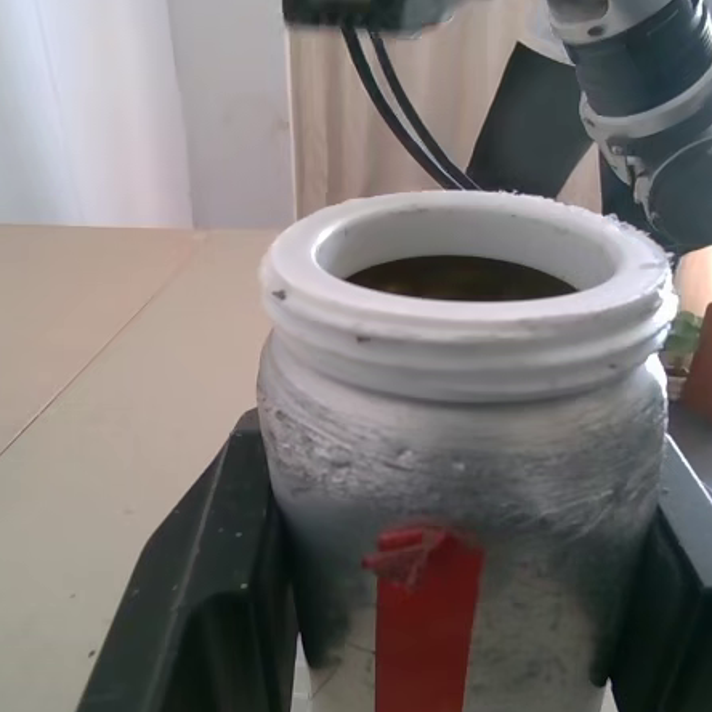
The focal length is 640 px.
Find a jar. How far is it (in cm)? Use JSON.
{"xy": [464, 384], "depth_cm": 5.2}
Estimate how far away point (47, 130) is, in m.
0.916
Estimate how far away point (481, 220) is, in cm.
7.1
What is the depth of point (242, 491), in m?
0.068
